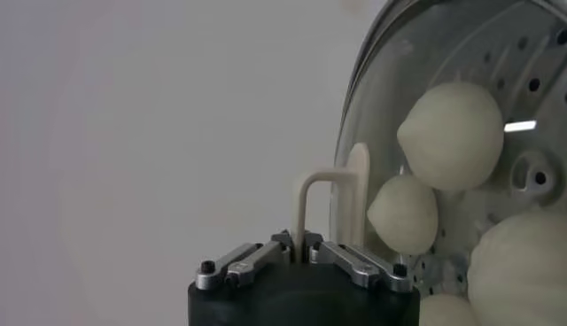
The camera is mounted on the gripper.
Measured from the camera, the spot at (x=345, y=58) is 54.0cm away.
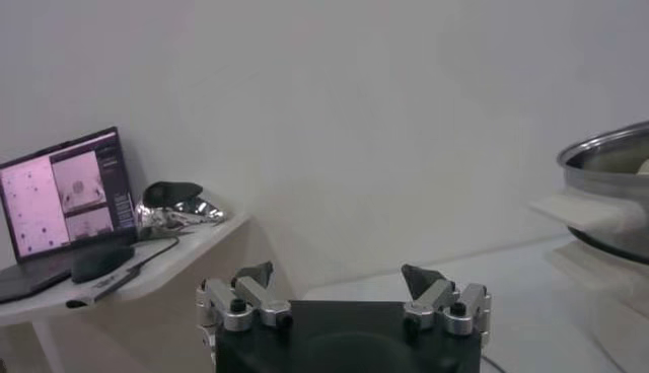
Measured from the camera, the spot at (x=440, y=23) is 61.8cm away.
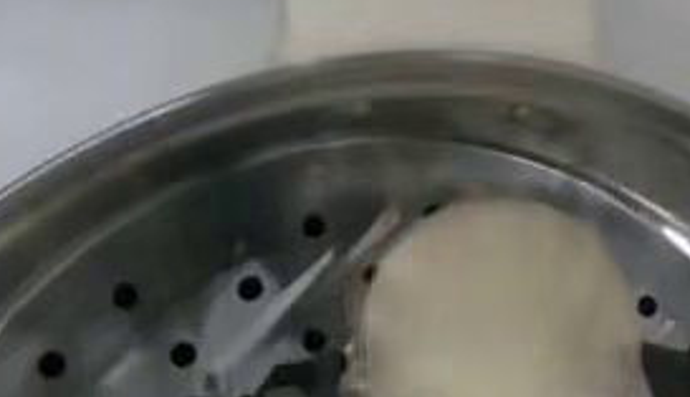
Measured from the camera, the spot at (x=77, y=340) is 23.2cm away.
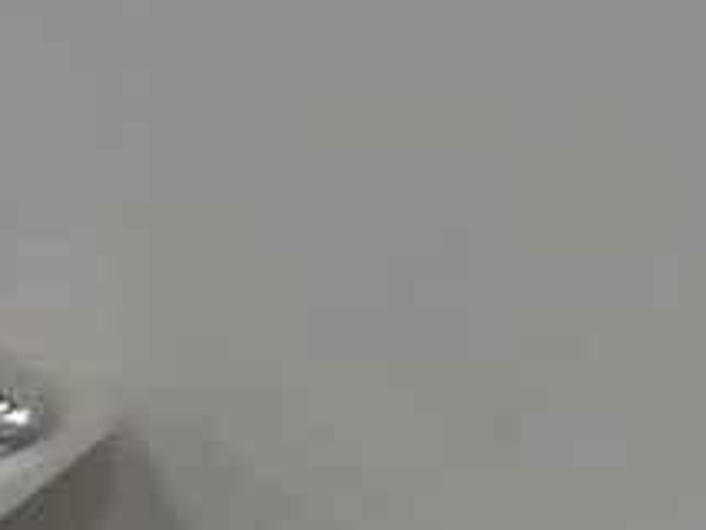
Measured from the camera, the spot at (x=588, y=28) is 66.9cm away.
